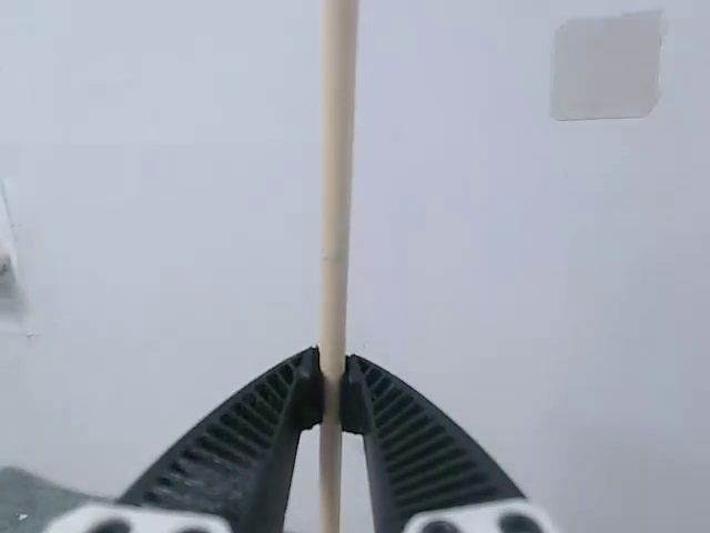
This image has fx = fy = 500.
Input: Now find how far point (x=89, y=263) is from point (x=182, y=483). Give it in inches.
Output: 18.9 in
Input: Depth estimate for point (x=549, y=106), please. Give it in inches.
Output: 12.6 in
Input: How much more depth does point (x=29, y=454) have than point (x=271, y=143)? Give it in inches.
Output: 8.7 in
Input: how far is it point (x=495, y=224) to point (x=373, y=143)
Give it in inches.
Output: 4.1 in
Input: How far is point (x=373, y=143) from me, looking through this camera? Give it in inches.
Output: 14.3 in
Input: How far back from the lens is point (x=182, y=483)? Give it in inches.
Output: 3.2 in
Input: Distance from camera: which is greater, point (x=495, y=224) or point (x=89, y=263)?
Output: Point (x=89, y=263)
